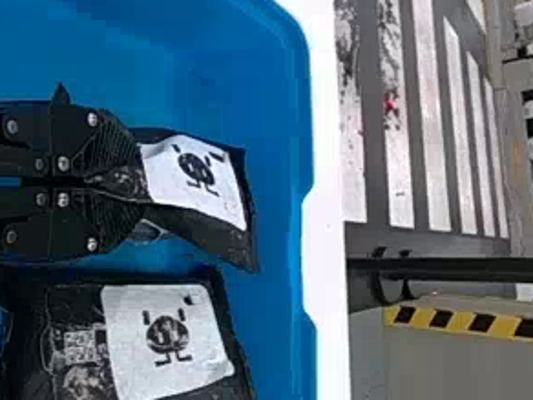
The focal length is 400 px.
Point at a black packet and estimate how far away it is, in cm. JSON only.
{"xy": [53, 366], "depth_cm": 15.7}
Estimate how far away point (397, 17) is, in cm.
293.6
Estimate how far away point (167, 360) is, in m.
0.19
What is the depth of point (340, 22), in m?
2.22
